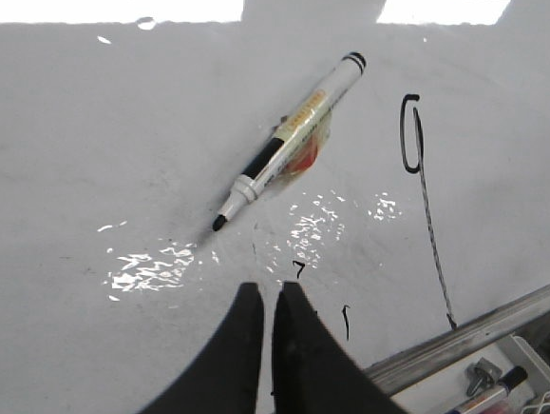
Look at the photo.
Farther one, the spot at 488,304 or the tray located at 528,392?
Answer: The tray located at 528,392.
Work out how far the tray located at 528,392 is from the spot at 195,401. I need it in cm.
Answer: About 56.8 cm.
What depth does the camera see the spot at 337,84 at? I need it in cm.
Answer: About 29.9 cm.
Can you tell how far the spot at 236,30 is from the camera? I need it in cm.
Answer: About 27.3 cm.
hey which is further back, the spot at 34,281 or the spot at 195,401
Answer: The spot at 34,281.
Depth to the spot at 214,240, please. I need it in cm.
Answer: About 26.5 cm.
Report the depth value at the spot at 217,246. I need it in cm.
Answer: About 26.6 cm.
